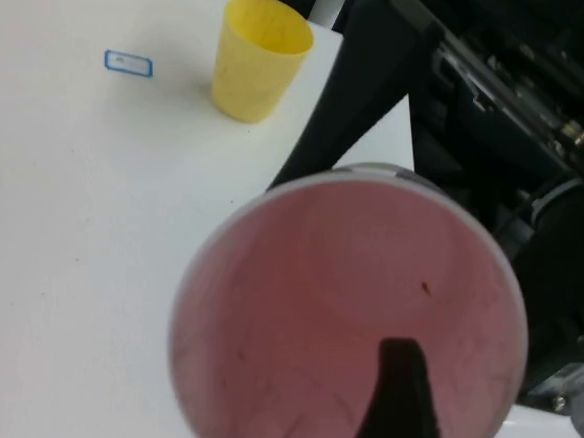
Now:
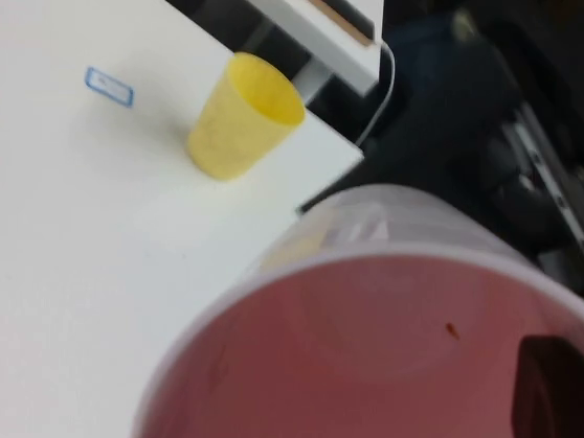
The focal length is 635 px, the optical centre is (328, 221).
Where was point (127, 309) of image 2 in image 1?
[184, 270]
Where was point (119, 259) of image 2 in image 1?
[169, 226]
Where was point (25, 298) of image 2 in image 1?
[89, 283]
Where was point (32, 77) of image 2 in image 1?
[52, 77]
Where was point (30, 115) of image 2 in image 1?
[58, 114]
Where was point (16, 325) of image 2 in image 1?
[85, 308]
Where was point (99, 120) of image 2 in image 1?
[124, 99]
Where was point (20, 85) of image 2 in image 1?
[42, 88]
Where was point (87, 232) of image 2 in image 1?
[133, 209]
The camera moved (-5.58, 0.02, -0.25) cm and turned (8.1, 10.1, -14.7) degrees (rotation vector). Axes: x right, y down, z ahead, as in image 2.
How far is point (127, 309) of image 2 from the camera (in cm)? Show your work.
In image 1: (184, 270)
Lens distortion: small
Without the rotation = (184, 270) rotated by (-8.1, -10.1, 14.7) degrees = (37, 310)
Parallax in x = 37 - 127 = -90 px
Pixels from centre = 37 - 328 = -291 px
Depth = (focal length × move right - pixels from centre × move ahead) / parallax = (635 × (-5.58) - (-291) × (-0.25)) / (-90) = (-3543.3 - 72.75) / (-90) = -3616.05 / (-90) = 40.2 cm
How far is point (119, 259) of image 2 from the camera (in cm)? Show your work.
In image 1: (169, 226)
Lens distortion: small
Without the rotation = (169, 226) rotated by (-8.1, -10.1, 14.7) degrees = (35, 260)
Parallax in x = 35 - 119 = -84 px
Pixels from centre = 35 - 328 = -293 px
Depth = (focal length × move right - pixels from centre × move ahead) / parallax = (635 × (-5.58) - (-293) × (-0.25)) / (-84) = (-3543.3 - 73.25) / (-84) = -3616.55 / (-84) = 43.1 cm
